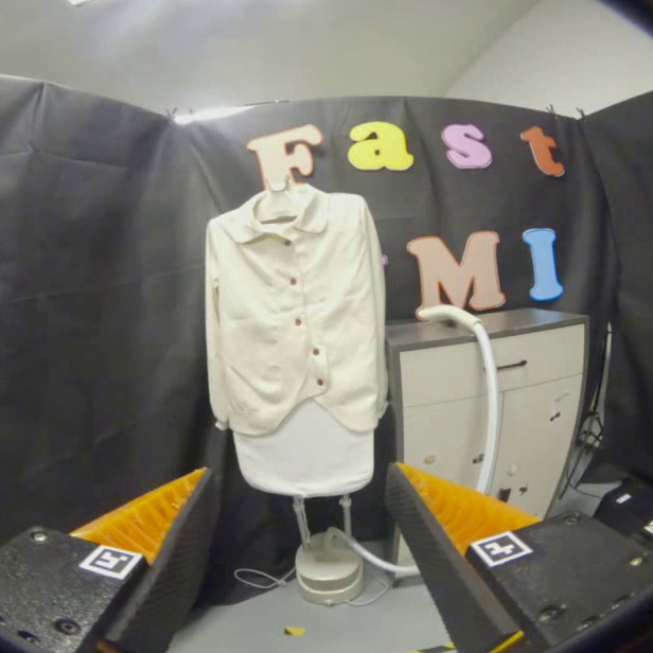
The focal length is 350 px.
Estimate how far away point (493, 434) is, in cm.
66.0
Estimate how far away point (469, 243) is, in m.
1.045
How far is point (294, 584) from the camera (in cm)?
98.1
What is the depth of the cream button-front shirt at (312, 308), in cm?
80.7
